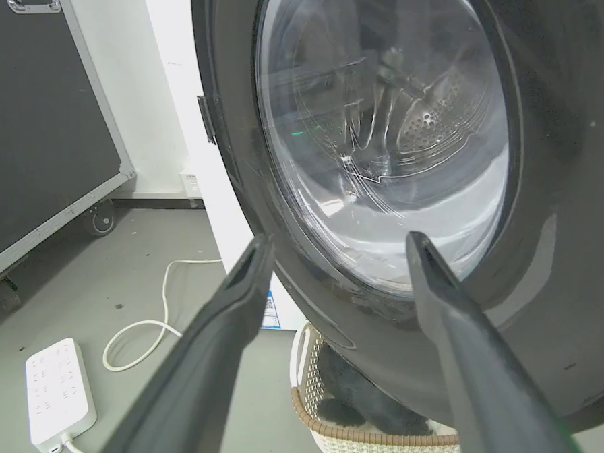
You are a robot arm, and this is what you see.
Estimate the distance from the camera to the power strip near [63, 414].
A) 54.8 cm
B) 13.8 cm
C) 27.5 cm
A
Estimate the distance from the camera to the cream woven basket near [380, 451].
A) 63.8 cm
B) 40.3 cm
B
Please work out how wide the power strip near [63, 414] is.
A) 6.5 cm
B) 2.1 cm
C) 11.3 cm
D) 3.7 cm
C
